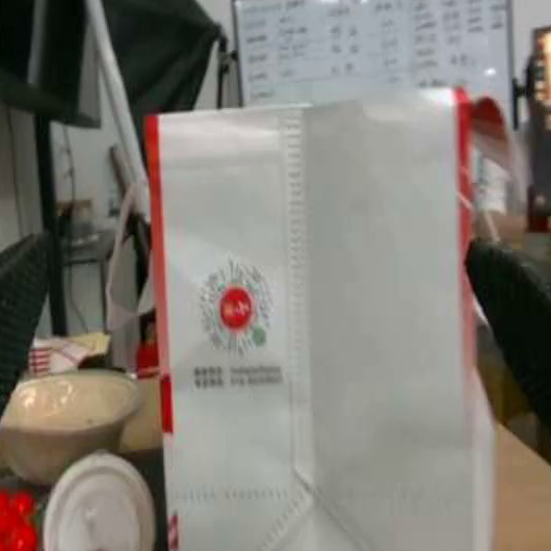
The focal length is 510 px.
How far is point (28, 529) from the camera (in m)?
0.436
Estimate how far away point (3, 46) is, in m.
0.810
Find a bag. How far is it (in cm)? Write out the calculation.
Location: (325, 418)
Opposite edges: (159, 345), (472, 328)
Size in pixels = sqrt((472 - 159)^2 + (345 - 328)^2) = 313 px
Real size: about 18.3 cm
Distance = focal length * real size / size in pixels = 510 * 18.3 / 313 = 29.8 cm
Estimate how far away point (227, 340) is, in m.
0.314
